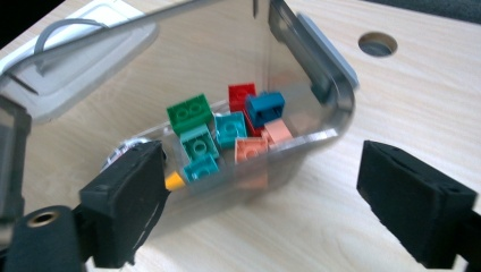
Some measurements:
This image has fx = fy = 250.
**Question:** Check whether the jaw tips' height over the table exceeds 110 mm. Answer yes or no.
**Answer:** yes

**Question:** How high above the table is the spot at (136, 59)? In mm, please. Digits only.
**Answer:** 93

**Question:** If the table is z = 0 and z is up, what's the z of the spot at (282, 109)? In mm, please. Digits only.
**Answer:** 43

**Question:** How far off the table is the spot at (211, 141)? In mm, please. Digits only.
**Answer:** 24

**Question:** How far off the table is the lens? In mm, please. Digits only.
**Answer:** 254

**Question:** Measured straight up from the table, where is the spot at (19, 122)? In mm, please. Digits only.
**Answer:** 109

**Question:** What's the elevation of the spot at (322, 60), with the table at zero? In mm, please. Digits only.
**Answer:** 129

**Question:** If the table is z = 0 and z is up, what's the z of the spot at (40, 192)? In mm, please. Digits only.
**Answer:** 0

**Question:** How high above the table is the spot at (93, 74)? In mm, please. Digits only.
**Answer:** 96

